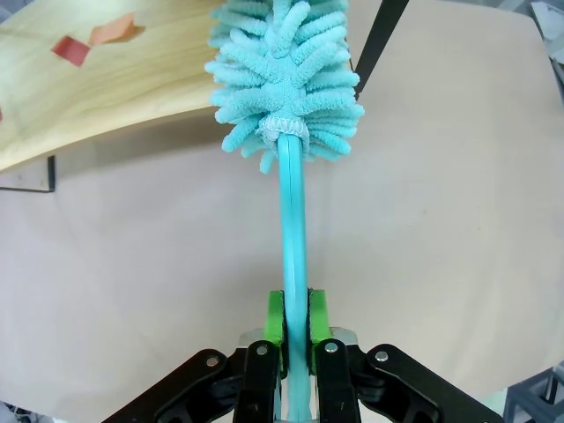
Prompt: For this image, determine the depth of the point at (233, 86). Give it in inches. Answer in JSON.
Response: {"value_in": 5}

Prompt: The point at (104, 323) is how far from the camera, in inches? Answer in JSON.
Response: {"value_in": 15}

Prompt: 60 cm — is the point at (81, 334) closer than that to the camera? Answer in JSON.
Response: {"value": true}

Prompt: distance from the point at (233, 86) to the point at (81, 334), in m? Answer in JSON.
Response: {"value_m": 0.44}

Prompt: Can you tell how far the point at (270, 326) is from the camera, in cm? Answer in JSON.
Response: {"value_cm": 12}

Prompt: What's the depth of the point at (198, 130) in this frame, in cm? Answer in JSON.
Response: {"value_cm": 37}

